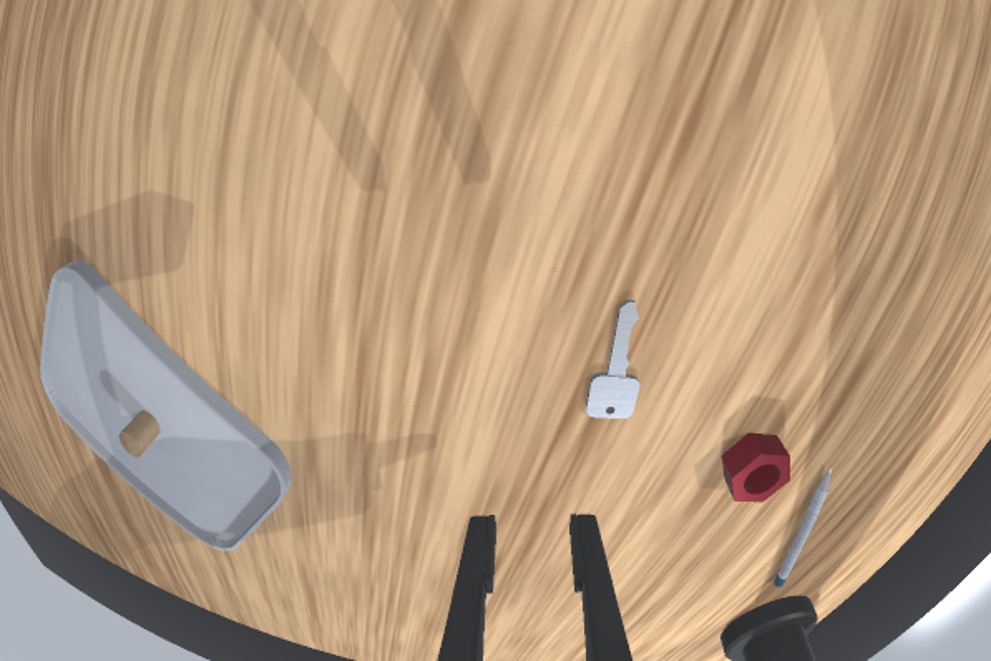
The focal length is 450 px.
<question>Am I, at my fingertips, closer than 100 millimetres to the cylinder at x=140, y=434?</question>
<answer>No.</answer>
<question>Am I, at my fingertips, closer than 130 millimetres to the tray at x=128, y=384?</question>
<answer>No.</answer>
<question>Am I, at my fingertips, closer than 75 millimetres to the nut at x=752, y=457?</question>
<answer>No.</answer>
<question>Am I, at my fingertips, closer than 300 millimetres to the pen at x=804, y=528?</question>
<answer>Yes.</answer>
